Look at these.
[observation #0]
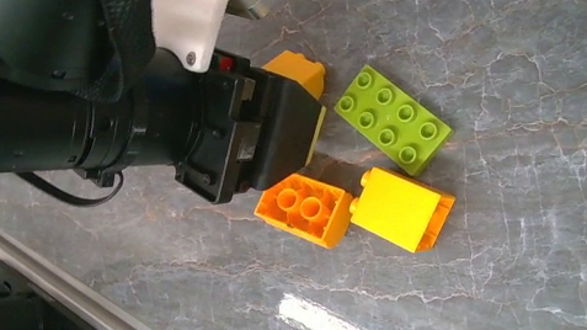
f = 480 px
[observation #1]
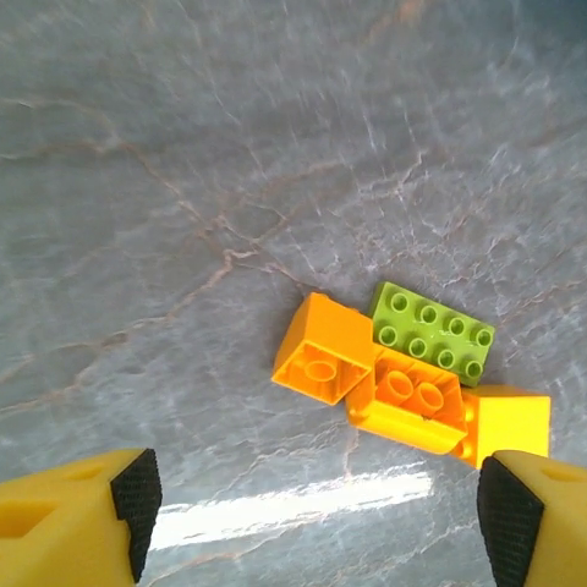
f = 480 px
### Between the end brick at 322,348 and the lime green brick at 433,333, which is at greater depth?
lime green brick

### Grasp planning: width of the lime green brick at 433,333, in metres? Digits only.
0.029

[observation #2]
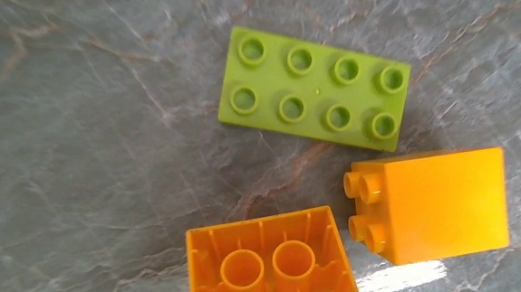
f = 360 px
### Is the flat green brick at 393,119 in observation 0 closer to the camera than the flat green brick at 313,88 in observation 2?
no

